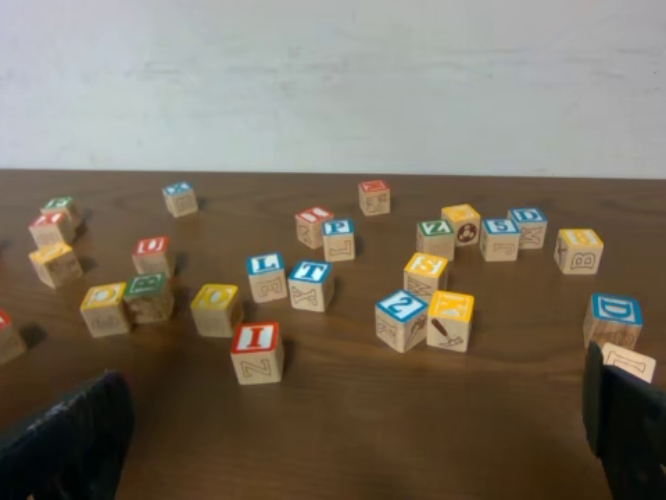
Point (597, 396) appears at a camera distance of 8.9cm.
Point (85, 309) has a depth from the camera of 36.3cm.
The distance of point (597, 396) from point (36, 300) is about 47.8cm.
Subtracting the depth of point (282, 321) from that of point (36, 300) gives 5.8cm.
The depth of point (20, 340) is 36.3cm.
